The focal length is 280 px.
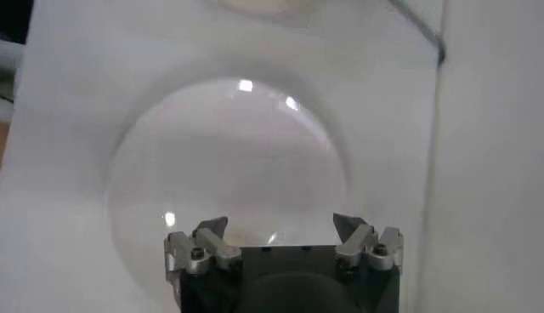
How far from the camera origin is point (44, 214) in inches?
13.74

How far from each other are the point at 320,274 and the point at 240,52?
35.3 cm

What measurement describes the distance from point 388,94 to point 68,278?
1.711 ft

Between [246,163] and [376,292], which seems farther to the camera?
[246,163]

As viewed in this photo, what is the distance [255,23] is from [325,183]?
26.0 centimetres

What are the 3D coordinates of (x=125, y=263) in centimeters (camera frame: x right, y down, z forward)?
(-19.2, 13.1, 35.9)

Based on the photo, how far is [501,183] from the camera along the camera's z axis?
35.1 cm

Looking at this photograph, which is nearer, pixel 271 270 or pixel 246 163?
pixel 271 270

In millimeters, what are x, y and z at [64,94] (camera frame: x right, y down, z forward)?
(-274, -87, 362)

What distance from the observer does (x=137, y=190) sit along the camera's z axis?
0.36 metres

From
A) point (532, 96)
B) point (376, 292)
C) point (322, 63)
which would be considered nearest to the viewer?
point (376, 292)

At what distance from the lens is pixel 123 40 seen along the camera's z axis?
14.92 inches

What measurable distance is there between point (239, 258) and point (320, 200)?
0.916 feet

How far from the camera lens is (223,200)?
387 mm

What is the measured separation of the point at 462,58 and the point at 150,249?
1.766ft

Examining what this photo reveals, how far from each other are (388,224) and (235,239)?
238 mm

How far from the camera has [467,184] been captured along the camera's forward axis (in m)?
0.40

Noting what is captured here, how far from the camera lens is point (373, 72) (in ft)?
1.47

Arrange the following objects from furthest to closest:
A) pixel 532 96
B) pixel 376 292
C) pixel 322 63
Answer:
pixel 322 63, pixel 532 96, pixel 376 292

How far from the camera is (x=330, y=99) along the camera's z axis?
0.43 m

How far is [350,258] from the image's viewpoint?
146 millimetres

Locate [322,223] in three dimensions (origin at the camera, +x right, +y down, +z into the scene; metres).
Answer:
(0.072, 0.091, 0.412)

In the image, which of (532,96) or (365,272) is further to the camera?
(532,96)
